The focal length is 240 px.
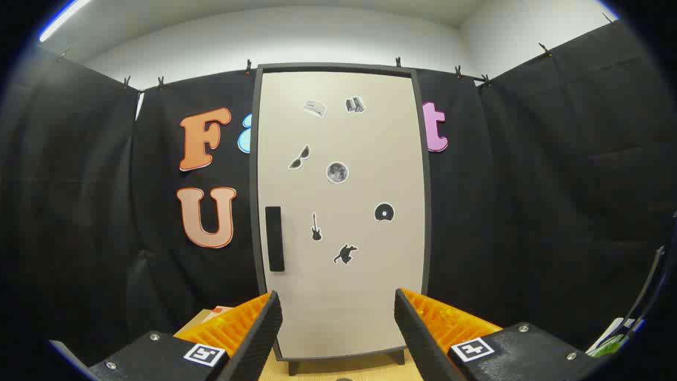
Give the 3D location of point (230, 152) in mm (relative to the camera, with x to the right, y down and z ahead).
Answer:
(-453, -186, 943)

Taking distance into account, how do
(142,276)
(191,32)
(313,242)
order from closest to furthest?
(313,242), (142,276), (191,32)

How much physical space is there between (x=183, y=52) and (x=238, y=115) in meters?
0.796

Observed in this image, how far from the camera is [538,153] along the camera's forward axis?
30.72 inches

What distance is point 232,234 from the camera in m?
0.928

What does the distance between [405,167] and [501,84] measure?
102.3 centimetres

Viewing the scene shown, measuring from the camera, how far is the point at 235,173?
940mm

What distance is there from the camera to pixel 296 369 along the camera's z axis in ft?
1.637

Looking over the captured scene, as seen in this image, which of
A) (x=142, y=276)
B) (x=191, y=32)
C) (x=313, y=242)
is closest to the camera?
(x=313, y=242)

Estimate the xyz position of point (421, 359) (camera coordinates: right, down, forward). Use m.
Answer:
(0.041, 0.093, 0.085)

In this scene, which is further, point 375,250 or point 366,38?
point 366,38

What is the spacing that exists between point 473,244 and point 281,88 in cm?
114.6

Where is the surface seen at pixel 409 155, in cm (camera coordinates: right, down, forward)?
(14.8, -8.5, 49.0)

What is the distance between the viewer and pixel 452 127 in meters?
1.103

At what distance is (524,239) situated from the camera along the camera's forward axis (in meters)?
0.852

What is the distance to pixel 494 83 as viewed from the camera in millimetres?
982

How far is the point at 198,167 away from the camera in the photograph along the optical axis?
0.925 meters

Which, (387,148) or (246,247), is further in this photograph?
(246,247)

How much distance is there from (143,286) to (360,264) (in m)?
1.061

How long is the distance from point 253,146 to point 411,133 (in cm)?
32.7

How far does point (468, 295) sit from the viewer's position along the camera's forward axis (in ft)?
3.427

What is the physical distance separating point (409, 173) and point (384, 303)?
0.328 m

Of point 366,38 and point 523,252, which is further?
point 366,38
